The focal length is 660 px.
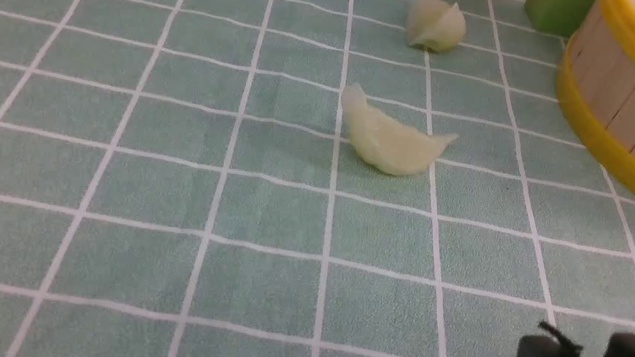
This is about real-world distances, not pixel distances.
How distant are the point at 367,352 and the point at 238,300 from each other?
2.06 inches

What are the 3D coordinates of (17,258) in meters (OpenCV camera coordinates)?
(-0.109, 0.029, 0.242)

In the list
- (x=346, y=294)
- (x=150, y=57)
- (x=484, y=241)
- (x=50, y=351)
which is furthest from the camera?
(x=150, y=57)

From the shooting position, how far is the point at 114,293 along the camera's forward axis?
240 millimetres

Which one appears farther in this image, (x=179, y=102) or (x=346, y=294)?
(x=179, y=102)

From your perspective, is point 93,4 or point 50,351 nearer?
point 50,351

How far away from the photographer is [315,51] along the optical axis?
0.382 m

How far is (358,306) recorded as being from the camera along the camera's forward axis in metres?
0.260

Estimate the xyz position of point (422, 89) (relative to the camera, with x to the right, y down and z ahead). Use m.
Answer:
(0.059, -0.050, 0.378)

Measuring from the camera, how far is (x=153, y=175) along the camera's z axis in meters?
0.284

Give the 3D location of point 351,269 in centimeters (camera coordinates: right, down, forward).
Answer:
(1.4, 3.8, 27.2)

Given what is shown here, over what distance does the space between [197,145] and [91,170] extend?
0.158ft

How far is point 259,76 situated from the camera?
354mm

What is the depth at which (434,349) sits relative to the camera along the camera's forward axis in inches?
9.95

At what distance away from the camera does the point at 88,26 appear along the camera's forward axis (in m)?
0.350

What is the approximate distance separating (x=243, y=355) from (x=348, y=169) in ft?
0.377

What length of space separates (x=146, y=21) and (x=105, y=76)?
0.055 metres

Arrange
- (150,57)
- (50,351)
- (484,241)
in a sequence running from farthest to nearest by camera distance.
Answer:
(150,57), (484,241), (50,351)

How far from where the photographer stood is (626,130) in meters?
0.348

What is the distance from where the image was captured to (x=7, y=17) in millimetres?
341

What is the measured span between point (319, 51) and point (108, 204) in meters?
0.166

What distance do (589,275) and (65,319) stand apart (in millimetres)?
224
